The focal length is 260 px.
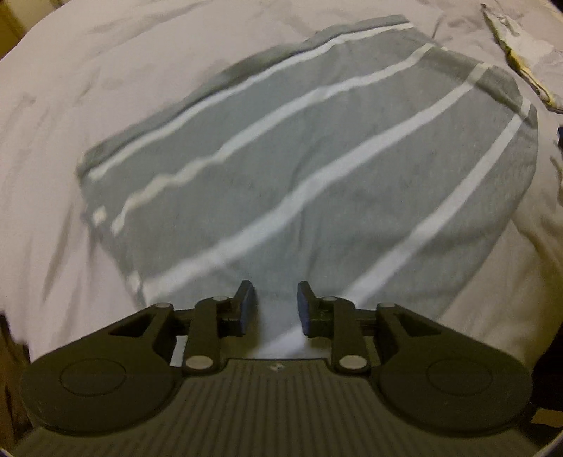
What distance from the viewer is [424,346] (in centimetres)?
6.3

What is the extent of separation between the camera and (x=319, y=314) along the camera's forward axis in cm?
9.8

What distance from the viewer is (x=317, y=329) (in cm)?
9.5

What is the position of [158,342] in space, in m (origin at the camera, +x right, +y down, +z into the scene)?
(-0.039, 0.036, 0.072)

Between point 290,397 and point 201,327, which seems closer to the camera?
point 290,397

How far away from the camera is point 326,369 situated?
0.202ft

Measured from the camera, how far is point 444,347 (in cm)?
6.1

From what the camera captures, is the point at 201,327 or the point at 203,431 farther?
the point at 201,327

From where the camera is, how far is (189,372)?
2.30 inches

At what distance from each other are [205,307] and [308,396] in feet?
0.186

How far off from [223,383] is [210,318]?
0.034 m

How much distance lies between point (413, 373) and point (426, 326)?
0.028m

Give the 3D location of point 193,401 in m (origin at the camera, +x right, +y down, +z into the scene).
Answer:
(-0.020, 0.039, 0.048)

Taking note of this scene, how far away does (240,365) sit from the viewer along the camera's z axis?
64 mm

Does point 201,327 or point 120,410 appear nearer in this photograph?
point 120,410

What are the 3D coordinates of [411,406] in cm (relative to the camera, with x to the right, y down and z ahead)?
(2.9, 3.9, 4.3)

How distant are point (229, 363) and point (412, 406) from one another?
4.8 centimetres

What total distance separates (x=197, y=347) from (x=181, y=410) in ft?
0.081

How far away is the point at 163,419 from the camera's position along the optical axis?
0.041 metres

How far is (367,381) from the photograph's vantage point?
56 mm

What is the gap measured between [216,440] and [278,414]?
1.4 cm
